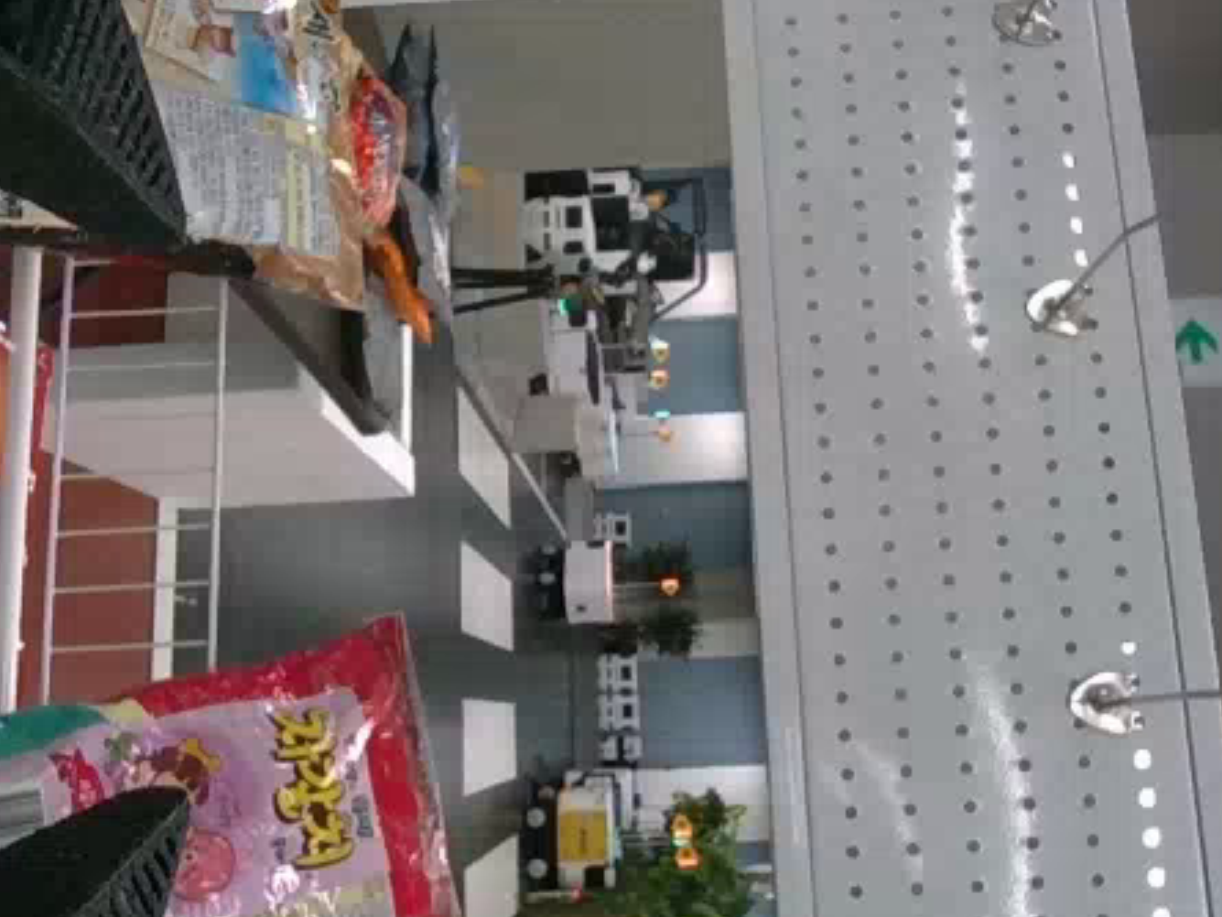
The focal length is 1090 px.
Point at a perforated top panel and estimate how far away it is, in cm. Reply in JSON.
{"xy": [962, 523], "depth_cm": 47.8}
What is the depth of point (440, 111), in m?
1.778
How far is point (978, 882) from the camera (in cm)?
45.0
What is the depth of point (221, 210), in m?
0.461
